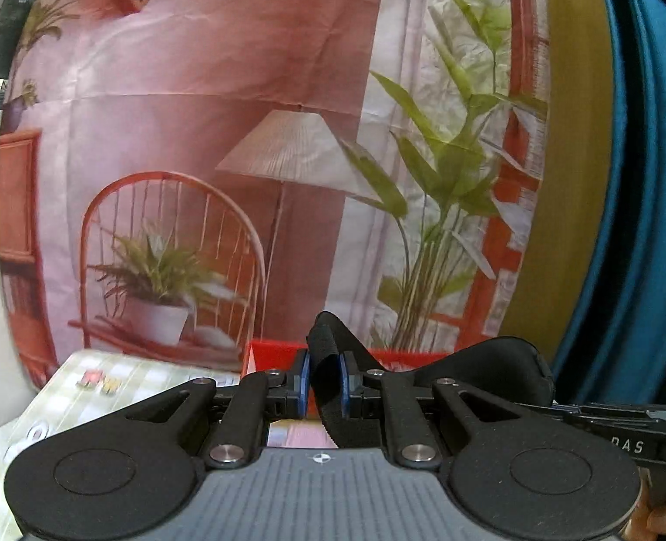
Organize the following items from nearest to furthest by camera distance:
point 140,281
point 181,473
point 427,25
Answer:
point 181,473 → point 427,25 → point 140,281

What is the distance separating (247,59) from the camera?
0.439 metres

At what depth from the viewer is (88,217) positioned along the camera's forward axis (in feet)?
1.626

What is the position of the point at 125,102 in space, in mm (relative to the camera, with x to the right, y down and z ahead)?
(-363, -300, 435)

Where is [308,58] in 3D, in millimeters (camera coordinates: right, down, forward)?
(-37, -344, 448)

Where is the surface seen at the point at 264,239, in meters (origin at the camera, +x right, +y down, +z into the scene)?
(-0.115, -0.052, 0.542)

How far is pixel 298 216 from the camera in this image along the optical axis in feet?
1.753

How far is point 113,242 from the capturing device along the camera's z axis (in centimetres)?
51.7

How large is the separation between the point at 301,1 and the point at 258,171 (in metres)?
0.317

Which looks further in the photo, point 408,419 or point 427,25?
point 427,25

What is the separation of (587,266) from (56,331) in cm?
129.6

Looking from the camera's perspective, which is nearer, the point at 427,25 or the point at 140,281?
the point at 427,25

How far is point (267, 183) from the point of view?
0.513 m

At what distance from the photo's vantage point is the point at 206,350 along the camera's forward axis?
0.593 m

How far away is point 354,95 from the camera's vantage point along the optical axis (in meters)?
0.476

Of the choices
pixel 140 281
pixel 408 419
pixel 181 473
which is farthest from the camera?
pixel 140 281

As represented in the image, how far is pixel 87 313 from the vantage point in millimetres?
556

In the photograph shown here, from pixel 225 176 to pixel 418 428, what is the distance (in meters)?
0.514

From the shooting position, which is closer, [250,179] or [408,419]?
[408,419]

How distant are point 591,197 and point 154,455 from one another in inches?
33.64

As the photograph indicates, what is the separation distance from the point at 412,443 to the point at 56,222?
2.412 ft

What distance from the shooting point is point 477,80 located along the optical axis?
47.3 centimetres

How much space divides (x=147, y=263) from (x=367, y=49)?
0.541 metres
